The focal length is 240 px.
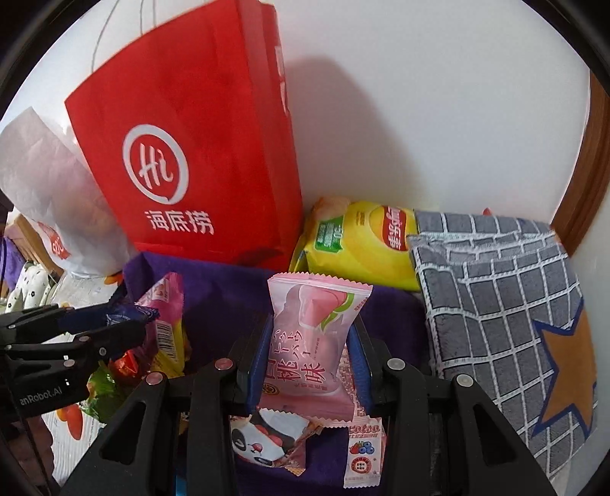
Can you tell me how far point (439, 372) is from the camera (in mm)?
139

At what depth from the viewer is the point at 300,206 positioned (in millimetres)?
293

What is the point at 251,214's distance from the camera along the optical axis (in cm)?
18.9

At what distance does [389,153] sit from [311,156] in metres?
0.10

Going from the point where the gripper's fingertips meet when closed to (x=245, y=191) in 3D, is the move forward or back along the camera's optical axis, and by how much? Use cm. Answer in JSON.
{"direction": "forward", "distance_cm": 4.3}

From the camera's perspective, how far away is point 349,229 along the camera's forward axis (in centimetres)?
24.6

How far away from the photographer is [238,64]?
9.6 centimetres

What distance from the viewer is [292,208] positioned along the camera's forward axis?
0.796ft

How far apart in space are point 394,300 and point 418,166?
0.17 meters

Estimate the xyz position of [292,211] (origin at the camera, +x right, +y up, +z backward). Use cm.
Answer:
(-1.8, 5.1, -24.3)

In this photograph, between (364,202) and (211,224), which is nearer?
(211,224)

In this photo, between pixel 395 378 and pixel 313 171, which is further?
pixel 313 171

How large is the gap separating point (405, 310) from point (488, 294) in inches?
4.10

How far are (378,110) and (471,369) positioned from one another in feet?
0.88

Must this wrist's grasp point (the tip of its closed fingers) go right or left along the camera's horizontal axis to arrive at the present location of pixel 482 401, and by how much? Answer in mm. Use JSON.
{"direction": "right", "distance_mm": 55}

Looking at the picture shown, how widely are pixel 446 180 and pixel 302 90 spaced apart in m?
0.21

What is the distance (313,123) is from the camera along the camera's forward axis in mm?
239

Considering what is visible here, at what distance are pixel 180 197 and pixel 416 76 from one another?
0.899 ft

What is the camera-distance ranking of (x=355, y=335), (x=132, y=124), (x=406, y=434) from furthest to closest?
(x=132, y=124) → (x=355, y=335) → (x=406, y=434)

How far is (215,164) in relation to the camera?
156 millimetres

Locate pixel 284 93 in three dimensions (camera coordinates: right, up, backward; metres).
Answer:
(-0.024, 0.159, -0.183)

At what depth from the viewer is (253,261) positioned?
0.773ft

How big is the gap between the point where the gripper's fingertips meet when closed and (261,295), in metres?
0.12

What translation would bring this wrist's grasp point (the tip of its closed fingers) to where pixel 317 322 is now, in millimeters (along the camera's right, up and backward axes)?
(2, 8, 26)

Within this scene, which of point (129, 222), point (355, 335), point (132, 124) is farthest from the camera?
point (129, 222)

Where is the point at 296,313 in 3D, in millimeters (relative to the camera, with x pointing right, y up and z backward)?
(-6, -25, -106)

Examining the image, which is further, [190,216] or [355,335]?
[190,216]
